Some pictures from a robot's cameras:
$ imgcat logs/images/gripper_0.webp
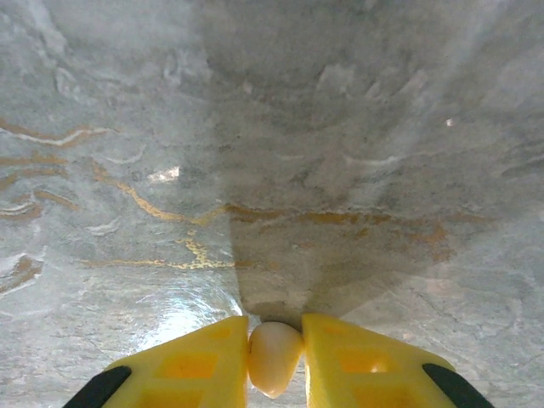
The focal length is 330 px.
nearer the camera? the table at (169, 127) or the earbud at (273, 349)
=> the table
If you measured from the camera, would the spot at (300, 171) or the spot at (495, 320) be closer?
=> the spot at (300, 171)
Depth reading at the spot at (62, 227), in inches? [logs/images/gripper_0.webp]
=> about 2.9 inches
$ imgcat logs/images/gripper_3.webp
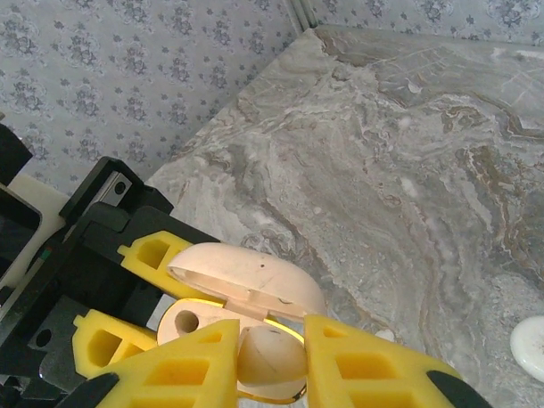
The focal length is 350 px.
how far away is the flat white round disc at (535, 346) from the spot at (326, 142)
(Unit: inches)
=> about 13.6 inches
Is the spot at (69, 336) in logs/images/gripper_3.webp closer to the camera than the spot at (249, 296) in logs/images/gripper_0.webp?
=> no
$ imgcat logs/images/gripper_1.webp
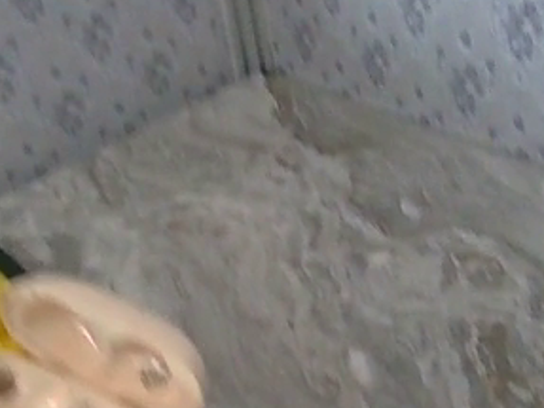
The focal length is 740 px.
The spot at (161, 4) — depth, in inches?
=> about 32.9 inches
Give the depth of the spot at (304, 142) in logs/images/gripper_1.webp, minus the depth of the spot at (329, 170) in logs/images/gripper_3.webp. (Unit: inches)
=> 9.5 inches
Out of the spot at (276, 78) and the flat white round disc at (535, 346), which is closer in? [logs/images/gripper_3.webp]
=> the flat white round disc at (535, 346)
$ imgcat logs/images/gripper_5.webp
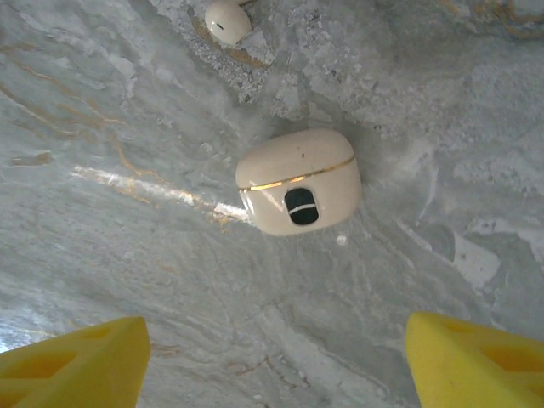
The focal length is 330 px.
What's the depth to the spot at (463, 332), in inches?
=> about 3.0 inches
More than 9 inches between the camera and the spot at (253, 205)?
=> no
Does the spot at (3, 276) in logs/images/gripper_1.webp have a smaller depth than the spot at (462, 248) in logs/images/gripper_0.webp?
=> no
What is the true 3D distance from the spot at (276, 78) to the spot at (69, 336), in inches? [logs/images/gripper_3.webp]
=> about 25.1 inches
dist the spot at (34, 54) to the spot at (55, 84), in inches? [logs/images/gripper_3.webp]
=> about 1.9 inches
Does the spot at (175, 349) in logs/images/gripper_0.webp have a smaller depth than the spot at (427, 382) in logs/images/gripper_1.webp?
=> yes
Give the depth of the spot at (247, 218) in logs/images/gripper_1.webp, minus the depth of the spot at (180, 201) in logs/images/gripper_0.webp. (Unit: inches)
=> 22.2 inches
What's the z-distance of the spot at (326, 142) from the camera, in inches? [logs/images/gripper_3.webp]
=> about 20.4 inches
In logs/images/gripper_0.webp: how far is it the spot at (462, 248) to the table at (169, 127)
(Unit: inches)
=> about 2.5 inches
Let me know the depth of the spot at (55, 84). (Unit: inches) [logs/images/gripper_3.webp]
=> about 22.2 inches
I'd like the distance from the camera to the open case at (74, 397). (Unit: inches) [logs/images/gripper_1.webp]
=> about 6.2 inches
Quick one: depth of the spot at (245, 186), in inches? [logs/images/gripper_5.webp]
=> about 5.7 inches
